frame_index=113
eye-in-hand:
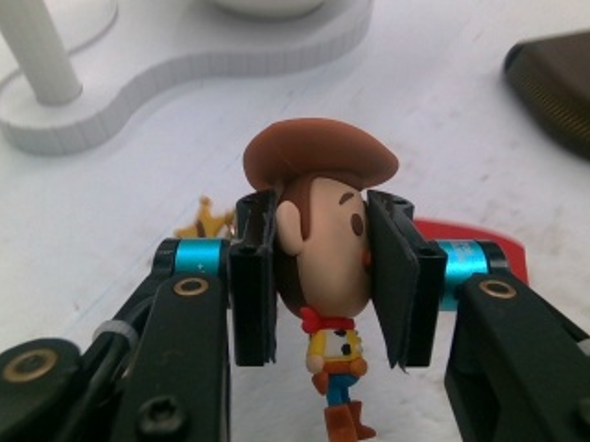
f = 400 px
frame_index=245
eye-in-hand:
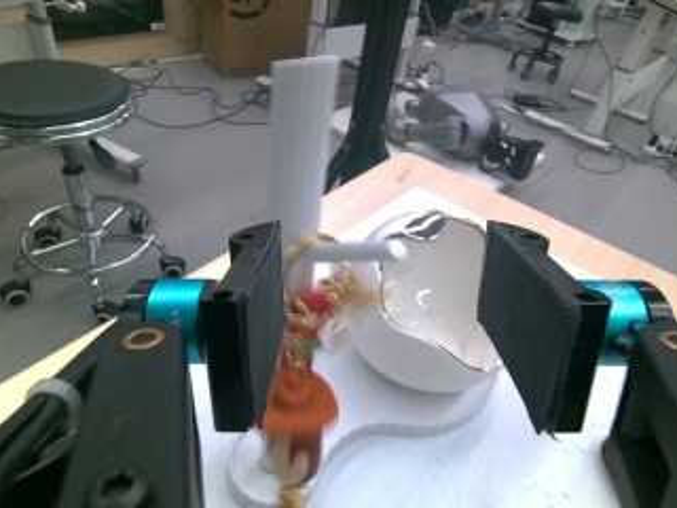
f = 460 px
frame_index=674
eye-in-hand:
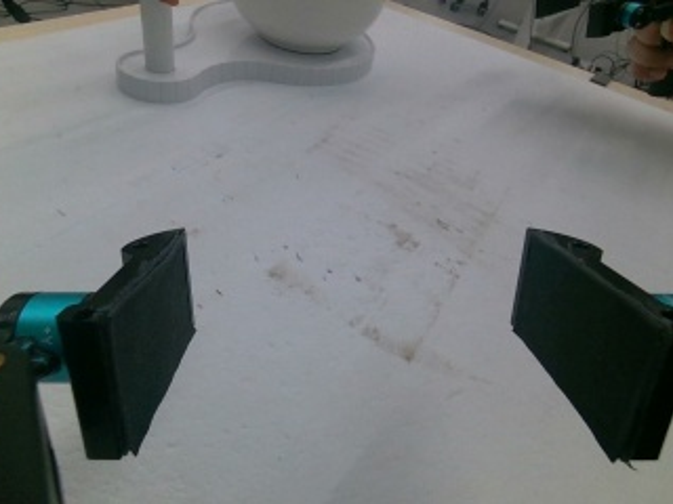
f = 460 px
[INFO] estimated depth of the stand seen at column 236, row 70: 13.7 inches
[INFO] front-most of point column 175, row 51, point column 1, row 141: point column 1, row 141
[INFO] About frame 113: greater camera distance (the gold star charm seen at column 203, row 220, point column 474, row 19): point column 474, row 19
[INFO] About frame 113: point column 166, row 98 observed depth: 8.1 inches
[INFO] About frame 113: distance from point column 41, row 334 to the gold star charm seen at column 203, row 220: 2.7 inches
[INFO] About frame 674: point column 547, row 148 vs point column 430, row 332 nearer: point column 430, row 332
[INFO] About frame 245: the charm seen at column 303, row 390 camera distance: 7.4 inches
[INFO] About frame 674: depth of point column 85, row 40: 13.9 inches
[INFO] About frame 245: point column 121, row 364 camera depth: 2.5 inches
